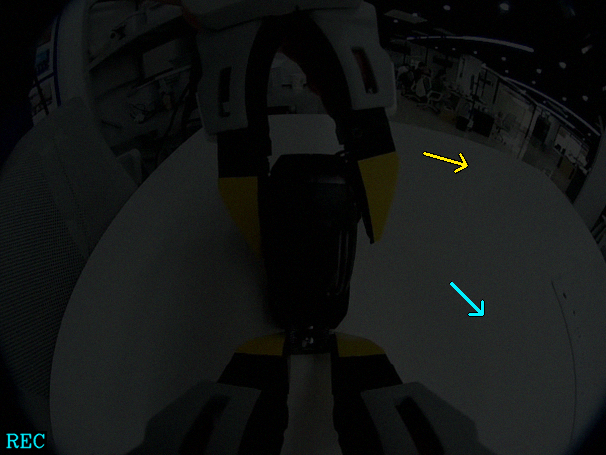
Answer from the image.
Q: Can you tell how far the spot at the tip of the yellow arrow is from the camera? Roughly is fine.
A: The spot at the tip of the yellow arrow sits about 308 mm away.
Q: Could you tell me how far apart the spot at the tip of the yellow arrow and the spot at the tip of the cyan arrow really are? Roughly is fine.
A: Approximately 307 mm.
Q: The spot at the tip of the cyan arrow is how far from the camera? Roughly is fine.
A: Somewhere near 123 mm.
